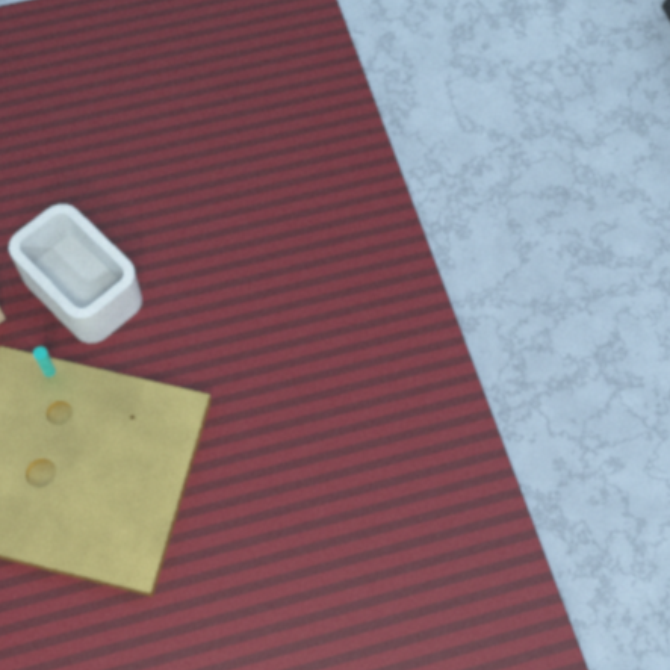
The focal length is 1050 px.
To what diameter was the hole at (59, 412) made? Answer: approx. 2.2 centimetres
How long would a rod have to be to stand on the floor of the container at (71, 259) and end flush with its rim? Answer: approx. 4.2 centimetres
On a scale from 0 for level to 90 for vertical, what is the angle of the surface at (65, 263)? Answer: approx. 0°
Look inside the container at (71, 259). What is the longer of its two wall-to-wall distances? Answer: approx. 9.0 centimetres
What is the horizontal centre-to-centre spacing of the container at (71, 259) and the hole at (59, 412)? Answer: approx. 12.7 centimetres
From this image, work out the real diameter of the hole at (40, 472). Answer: approx. 2.5 centimetres
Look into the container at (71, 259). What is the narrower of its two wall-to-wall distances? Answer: approx. 5.3 centimetres
